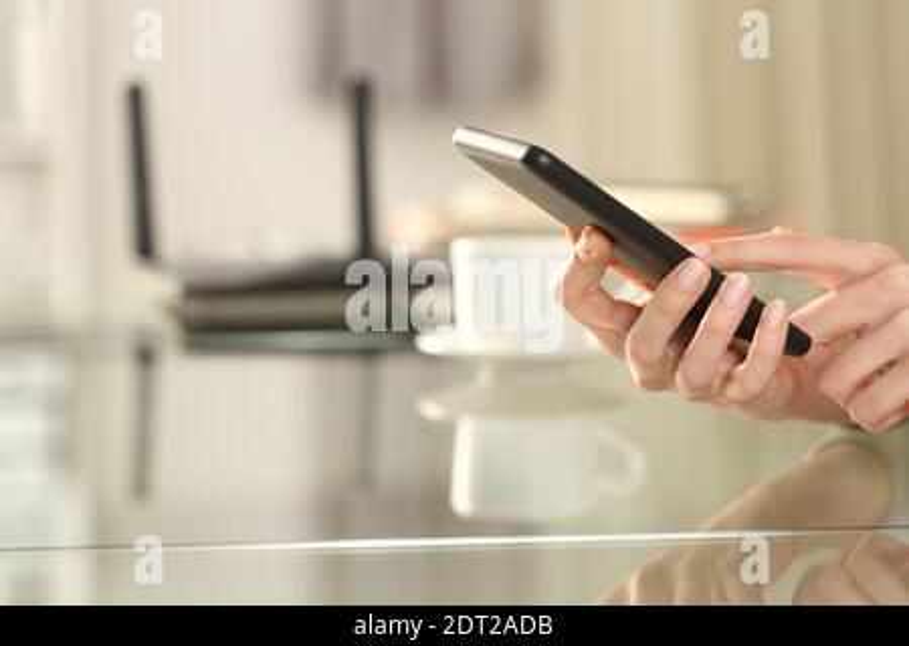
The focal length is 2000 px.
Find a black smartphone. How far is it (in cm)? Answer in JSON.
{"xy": [607, 217], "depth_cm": 65.5}
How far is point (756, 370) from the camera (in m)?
0.71
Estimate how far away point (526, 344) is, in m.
0.93
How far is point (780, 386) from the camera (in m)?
0.79
